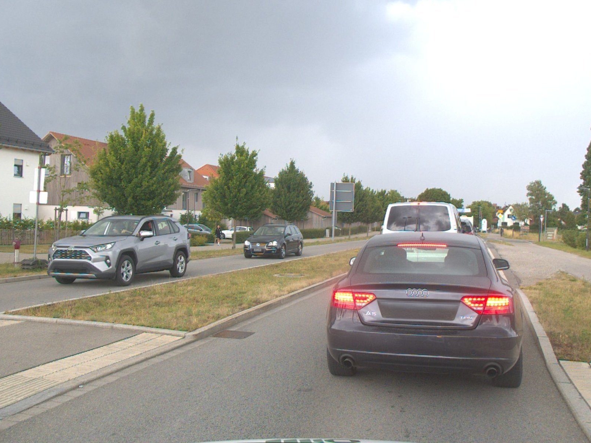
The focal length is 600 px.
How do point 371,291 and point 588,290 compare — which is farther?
point 588,290

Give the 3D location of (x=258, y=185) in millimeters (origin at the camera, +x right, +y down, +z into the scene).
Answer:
(-2478, -2320, 39735)

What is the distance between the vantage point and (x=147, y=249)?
48.8 feet

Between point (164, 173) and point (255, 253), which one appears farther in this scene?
point (164, 173)

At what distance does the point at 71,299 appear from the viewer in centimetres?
1168

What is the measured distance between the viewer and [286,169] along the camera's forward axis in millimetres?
51758

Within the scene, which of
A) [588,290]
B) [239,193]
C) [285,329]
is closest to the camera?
[285,329]

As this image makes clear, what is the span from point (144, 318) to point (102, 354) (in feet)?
6.95

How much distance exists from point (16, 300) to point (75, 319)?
355 centimetres

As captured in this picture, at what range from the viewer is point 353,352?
200 inches

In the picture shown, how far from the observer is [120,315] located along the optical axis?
926 centimetres

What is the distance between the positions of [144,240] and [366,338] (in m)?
10.8

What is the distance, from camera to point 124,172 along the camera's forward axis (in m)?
27.2

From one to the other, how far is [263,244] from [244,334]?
673 inches

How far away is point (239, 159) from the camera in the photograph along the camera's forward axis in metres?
39.3

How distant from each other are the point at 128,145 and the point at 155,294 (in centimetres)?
1713

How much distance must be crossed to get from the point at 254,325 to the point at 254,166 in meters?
31.4

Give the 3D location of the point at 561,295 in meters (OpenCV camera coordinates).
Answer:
(5.34, 1.41, 12.14)

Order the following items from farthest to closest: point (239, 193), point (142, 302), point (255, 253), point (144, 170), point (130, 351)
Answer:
point (239, 193)
point (144, 170)
point (255, 253)
point (142, 302)
point (130, 351)

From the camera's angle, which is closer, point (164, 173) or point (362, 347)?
point (362, 347)

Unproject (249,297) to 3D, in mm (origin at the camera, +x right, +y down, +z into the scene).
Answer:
(-846, 1315, 10847)

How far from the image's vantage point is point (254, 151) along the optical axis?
40796 mm

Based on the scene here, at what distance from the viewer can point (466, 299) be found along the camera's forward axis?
492 centimetres
